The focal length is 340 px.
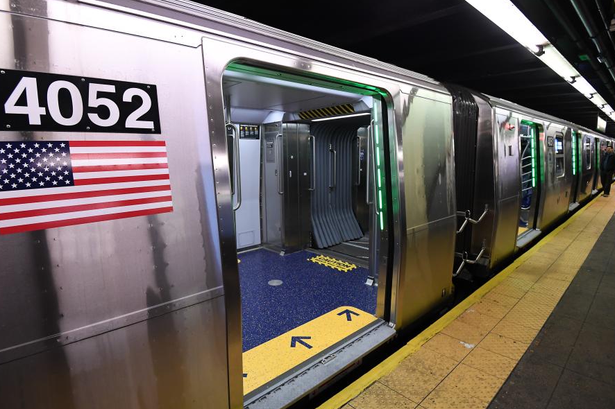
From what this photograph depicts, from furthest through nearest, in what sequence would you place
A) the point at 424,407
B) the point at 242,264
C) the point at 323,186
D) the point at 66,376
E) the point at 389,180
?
the point at 323,186 → the point at 242,264 → the point at 389,180 → the point at 424,407 → the point at 66,376

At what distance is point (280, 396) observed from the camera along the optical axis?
7.28ft

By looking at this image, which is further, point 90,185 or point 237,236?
point 237,236

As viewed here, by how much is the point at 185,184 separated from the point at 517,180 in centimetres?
513

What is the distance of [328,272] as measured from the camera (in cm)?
508

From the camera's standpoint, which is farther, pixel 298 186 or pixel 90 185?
pixel 298 186

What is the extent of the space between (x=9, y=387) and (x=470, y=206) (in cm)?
454

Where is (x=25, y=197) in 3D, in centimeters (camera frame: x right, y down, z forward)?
(-103, -3, 123)

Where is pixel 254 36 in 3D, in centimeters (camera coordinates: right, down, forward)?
(-30, -93, 189)

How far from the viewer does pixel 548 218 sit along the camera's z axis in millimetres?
7278

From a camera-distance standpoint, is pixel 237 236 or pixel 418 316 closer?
pixel 418 316

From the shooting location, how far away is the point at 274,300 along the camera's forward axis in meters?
4.08

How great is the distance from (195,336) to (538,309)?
12.1 feet

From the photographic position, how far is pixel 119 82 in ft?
4.69

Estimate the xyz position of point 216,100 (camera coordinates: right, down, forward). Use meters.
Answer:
(-0.46, -0.52, 1.70)

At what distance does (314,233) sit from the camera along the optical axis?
20.9 feet

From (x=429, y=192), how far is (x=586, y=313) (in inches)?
86.1

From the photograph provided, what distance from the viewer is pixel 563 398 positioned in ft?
7.93

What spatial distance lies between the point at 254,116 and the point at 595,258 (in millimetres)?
5955

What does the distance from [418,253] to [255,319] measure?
5.84 feet

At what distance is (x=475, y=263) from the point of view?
181 inches

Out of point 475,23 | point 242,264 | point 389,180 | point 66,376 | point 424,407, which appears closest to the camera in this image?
point 66,376

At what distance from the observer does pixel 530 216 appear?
7.22 metres
